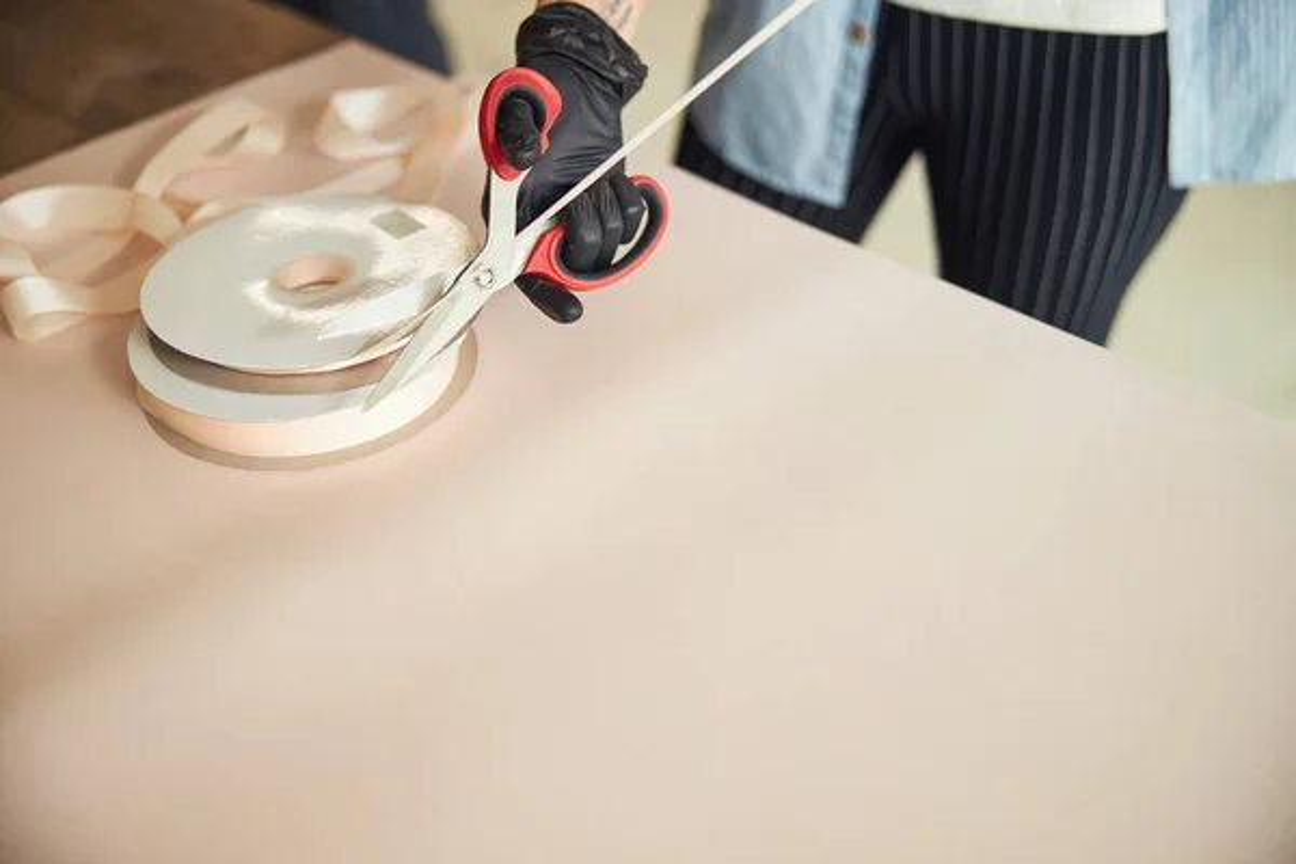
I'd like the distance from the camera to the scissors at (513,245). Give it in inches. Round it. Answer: 39 in
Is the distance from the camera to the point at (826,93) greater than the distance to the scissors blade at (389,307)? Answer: yep
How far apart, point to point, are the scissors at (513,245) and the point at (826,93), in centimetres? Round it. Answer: 36 cm
